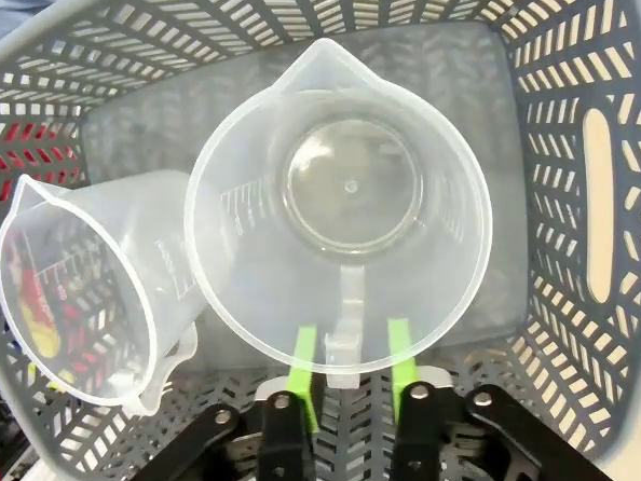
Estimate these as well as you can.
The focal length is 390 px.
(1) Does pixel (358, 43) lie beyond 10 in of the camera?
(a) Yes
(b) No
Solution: b
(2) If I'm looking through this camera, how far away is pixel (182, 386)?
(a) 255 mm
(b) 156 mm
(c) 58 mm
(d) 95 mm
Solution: a
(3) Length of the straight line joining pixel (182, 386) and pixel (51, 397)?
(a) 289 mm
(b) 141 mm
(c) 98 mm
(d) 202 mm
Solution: c
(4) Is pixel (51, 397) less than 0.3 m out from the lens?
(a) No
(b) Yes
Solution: b
